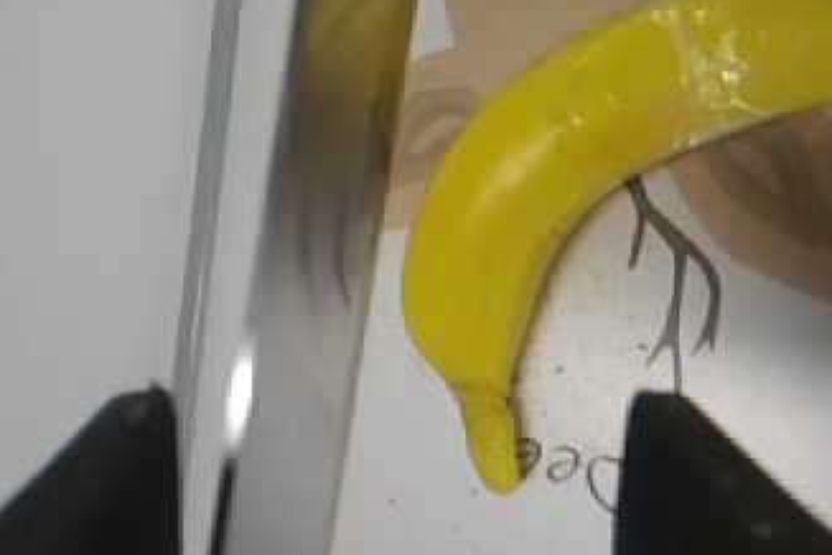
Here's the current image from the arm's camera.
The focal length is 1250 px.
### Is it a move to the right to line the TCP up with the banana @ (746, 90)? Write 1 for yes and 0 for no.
1

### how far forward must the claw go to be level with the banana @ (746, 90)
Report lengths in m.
It's 0.153 m.

